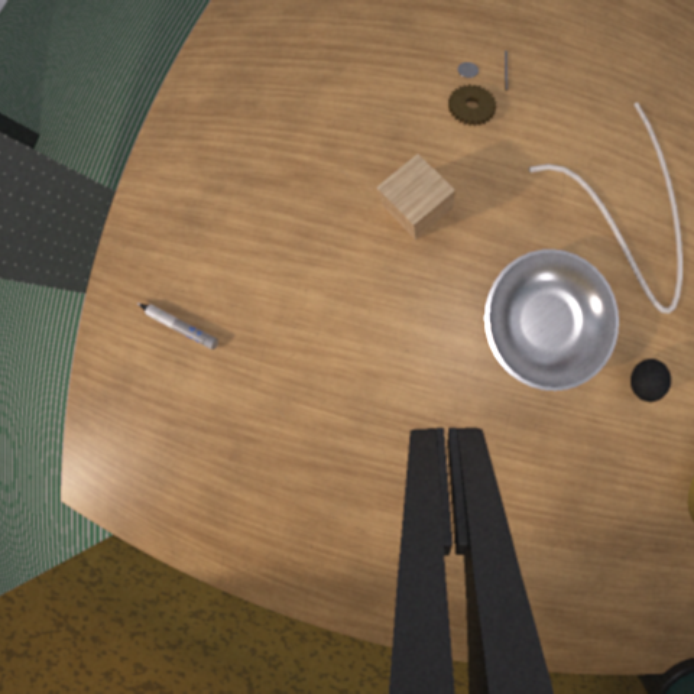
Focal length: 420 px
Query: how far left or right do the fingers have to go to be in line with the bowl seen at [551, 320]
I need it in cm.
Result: With respect to the gripper tips, the lateral displacement of the bowl seen at [551, 320] is 13.1 centimeters right.
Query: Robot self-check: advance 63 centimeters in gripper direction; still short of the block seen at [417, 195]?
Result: No
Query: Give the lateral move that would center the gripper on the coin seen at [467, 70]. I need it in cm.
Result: The left/right gap between the gripper fingers and the coin seen at [467, 70] measures 6.1 centimeters right.
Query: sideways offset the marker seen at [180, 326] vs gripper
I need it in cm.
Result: The lateral shift required before the jaws line up with the marker seen at [180, 326] is 24.6 centimeters left.
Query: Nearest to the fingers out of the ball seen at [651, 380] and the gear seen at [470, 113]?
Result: The fingertips lie closer to one of the ball seen at [651, 380] and the gear seen at [470, 113]: the ball.
